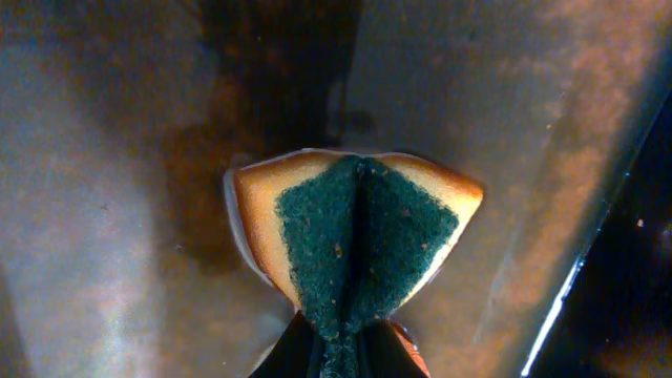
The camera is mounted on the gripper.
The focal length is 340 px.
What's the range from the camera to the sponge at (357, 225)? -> 75 millimetres
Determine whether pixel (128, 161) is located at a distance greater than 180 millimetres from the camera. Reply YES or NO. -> NO
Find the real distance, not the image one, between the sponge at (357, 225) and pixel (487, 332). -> 80 millimetres
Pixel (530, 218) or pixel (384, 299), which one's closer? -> Pixel (384, 299)
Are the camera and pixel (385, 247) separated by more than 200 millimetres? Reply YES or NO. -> NO
